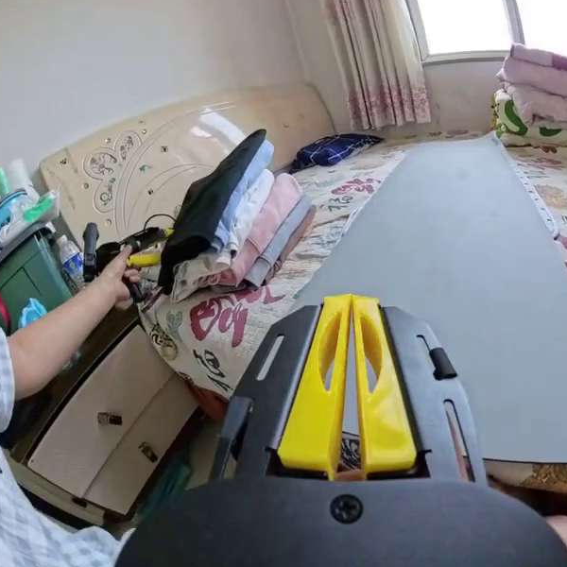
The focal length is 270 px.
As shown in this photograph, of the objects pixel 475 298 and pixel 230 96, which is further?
pixel 230 96

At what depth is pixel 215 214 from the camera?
514 millimetres

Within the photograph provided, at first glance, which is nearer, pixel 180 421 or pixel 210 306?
pixel 210 306

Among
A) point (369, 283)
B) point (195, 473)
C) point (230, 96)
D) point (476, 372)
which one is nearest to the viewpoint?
point (476, 372)

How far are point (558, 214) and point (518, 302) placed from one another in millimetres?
424

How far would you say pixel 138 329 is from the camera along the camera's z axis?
2.463 ft

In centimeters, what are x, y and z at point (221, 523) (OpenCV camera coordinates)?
(-1.6, 4.8, 4.1)

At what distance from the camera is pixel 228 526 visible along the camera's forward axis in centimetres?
4.0

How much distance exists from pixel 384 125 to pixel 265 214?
6.056 feet

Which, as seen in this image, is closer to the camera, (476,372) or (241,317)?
(476,372)

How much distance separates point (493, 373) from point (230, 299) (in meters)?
0.556

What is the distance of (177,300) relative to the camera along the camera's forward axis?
701 millimetres

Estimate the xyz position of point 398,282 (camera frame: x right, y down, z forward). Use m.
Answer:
(0.195, -0.004, 0.427)

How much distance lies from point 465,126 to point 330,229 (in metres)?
1.749

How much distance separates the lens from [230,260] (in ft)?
1.861

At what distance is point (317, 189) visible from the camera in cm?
115.4

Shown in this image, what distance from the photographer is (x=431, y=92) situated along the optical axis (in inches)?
60.06

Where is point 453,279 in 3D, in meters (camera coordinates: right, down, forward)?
(0.276, -0.011, 0.377)

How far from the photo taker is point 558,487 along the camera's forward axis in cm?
12.8

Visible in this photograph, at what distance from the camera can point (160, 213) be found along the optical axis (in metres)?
1.266

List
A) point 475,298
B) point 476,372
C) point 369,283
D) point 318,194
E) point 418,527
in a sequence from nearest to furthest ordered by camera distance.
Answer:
point 418,527 → point 476,372 → point 475,298 → point 369,283 → point 318,194

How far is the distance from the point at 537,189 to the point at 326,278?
73.7 cm

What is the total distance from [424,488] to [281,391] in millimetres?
48
